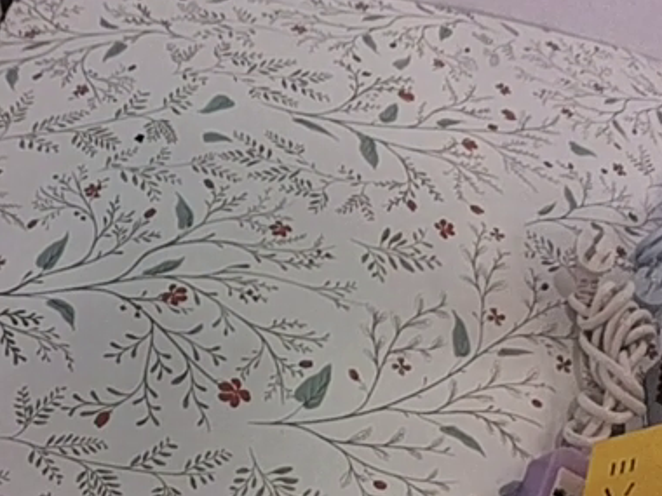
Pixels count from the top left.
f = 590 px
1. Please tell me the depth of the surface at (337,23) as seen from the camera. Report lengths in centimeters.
The camera is 58.0 cm from the surface at (337,23).
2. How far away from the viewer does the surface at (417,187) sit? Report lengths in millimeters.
It's about 470 mm away.
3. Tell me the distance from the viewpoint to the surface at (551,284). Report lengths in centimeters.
44.6 cm or so.
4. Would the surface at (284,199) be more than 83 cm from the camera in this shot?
No
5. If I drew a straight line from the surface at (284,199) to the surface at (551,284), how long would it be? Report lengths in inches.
About 8.5 in.
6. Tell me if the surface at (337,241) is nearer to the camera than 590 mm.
Yes
